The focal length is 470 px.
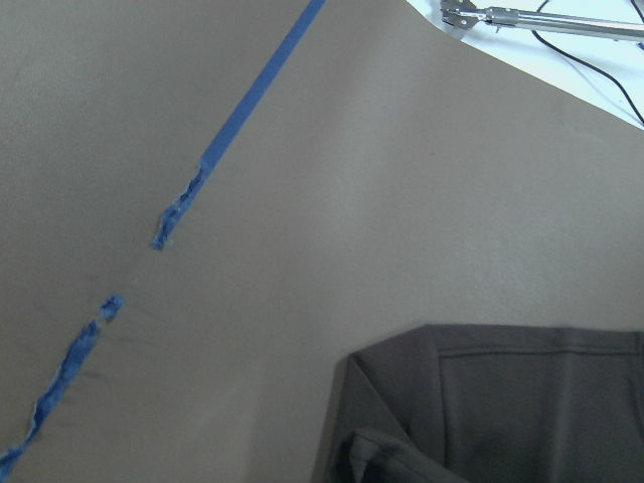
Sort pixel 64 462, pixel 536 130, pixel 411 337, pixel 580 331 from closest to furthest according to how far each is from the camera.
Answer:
pixel 64 462, pixel 411 337, pixel 580 331, pixel 536 130

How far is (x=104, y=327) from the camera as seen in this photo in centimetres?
22.4

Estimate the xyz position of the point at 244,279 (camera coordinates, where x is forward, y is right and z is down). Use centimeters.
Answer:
(24.8, -4.2, 1.9)

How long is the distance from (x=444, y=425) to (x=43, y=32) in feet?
1.07

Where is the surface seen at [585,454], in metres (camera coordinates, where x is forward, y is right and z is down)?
(0.247, 0.139, 0.111)

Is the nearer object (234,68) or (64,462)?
(64,462)

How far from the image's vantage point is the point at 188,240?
25.1 centimetres

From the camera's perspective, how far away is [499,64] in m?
0.36

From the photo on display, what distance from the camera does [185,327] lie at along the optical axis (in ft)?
0.76

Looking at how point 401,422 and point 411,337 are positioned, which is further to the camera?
point 411,337

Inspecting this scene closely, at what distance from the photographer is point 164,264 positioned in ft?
0.80

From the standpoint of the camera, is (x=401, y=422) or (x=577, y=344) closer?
(x=401, y=422)

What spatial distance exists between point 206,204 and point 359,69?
5.97 inches

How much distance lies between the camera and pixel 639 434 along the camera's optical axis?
0.848 feet

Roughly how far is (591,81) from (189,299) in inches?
20.89

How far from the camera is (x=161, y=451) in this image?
20.7 centimetres

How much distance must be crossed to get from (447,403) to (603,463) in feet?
0.30

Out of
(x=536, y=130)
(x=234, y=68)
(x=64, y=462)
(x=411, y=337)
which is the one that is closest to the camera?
(x=64, y=462)

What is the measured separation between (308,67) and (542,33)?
0.38m

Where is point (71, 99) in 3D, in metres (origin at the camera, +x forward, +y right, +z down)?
(0.272, -0.146, -0.085)

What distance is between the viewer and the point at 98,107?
0.898 ft

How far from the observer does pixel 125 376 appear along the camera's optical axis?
217 millimetres

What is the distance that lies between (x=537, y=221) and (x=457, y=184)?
58 millimetres
